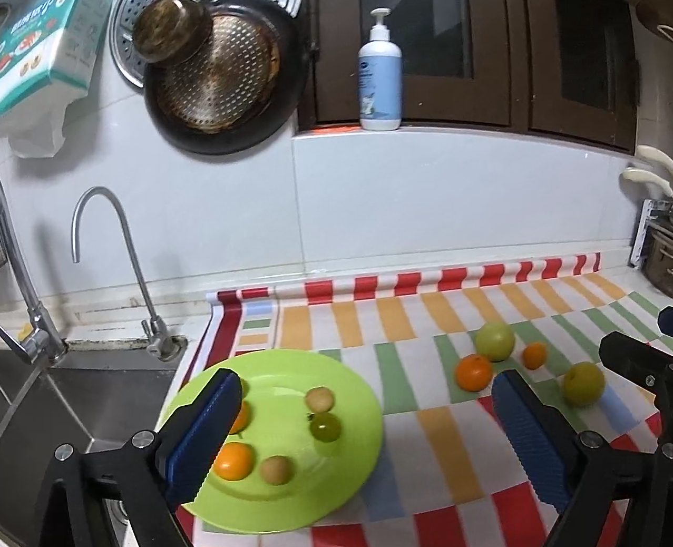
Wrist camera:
Give the depth of the point at (368,297) relative to the camera. Answer: 49.5 cm
Compute the depth of the point at (301,190) in camera coordinates. Answer: 44.1 cm
Assess if the point at (597,376) is at a larger distance from the camera than the point at (263,270). (yes/no) Answer: no
From the camera, how far is the point at (241,254)? Answer: 47.6 cm
What distance is the point at (290,439) from the camera at? Answer: 27.3 cm
